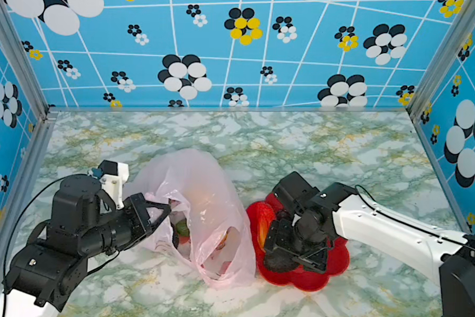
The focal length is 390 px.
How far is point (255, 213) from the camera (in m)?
0.942
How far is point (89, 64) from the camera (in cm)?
114.3
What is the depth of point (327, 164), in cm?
109.7
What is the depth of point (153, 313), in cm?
84.6
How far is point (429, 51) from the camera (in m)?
1.112
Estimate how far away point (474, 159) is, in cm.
99.7
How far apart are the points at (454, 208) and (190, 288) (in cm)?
74.4
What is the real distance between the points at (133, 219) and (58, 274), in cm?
15.4
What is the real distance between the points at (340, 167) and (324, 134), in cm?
12.1
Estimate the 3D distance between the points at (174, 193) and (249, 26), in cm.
52.9
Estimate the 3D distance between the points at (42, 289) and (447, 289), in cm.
48.9
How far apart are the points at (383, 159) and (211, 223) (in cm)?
57.9
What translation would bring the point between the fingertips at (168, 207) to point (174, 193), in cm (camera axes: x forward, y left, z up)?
6.8, -0.5, 1.8
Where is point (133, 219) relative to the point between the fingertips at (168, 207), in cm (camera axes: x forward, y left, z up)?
-9.1, 4.8, -0.5
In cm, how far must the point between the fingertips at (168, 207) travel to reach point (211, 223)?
15.4
